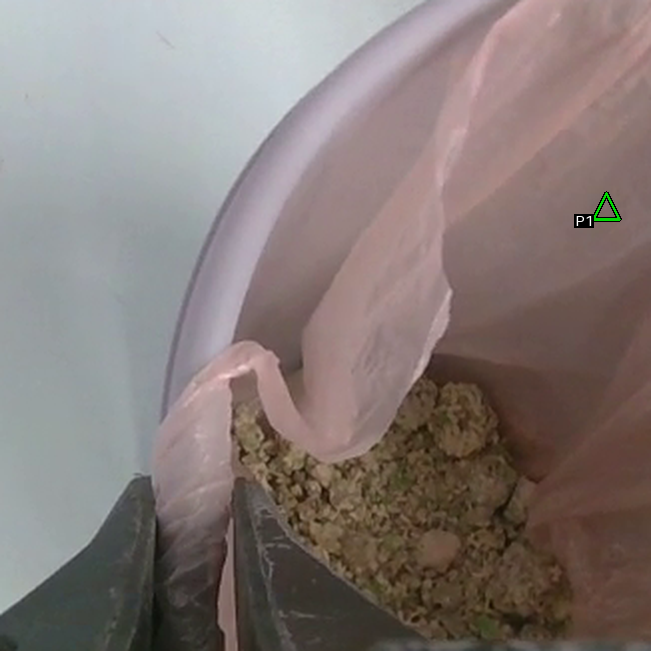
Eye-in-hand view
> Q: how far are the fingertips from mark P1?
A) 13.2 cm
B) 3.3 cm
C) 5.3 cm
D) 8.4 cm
A
